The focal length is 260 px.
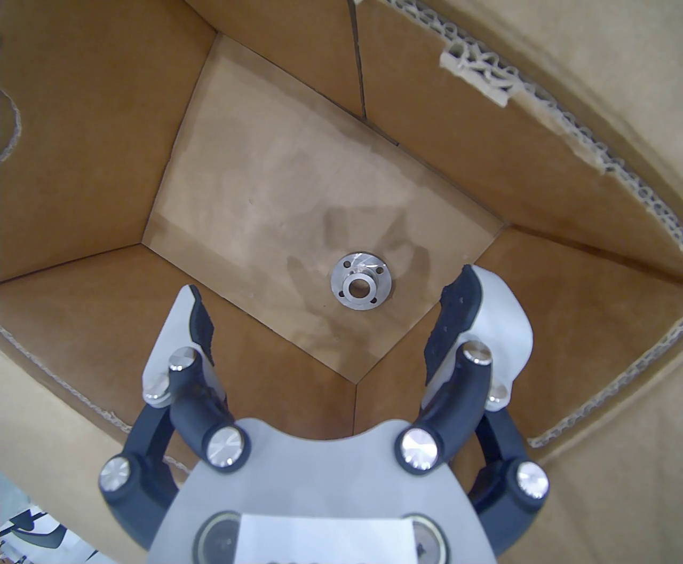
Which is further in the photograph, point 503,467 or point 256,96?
point 256,96

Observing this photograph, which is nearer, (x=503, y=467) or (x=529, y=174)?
(x=503, y=467)

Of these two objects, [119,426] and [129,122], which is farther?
[129,122]

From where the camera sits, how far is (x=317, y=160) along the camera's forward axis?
8.47 inches

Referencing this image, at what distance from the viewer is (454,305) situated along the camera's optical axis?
0.09 m

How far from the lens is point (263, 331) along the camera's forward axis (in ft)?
0.89

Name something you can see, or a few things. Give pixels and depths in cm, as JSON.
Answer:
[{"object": "metal flange", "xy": [364, 281], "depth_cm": 23.7}]

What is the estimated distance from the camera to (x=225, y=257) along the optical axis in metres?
0.26

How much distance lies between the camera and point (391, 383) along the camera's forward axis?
22.3 centimetres

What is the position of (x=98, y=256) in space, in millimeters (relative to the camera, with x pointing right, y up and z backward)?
(-217, 16, -227)

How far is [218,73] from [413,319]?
11.03 inches

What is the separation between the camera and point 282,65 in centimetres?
18.5

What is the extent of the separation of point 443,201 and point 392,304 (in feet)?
0.34

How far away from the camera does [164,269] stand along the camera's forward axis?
26.3 centimetres

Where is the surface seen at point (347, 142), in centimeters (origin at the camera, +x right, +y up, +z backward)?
(1.2, 10.8, -20.6)

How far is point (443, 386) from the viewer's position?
71 mm

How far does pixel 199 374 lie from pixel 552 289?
0.17m

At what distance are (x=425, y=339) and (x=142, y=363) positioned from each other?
0.22m
